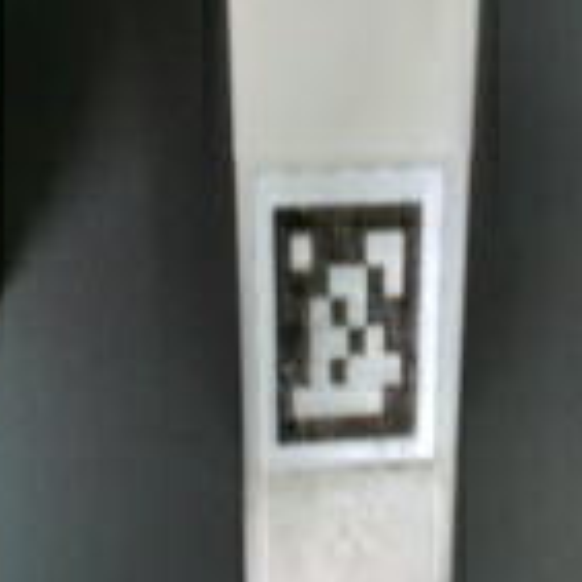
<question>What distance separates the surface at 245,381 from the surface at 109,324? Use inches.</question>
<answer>about 1.6 in</answer>
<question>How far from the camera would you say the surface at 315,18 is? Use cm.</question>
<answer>about 7.7 cm</answer>
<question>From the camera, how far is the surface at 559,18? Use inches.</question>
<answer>about 4.3 in</answer>
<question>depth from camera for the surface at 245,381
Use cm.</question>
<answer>about 8.8 cm</answer>
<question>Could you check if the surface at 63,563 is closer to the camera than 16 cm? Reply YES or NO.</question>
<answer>YES</answer>
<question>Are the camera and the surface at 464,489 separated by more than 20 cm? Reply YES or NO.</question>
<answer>NO</answer>
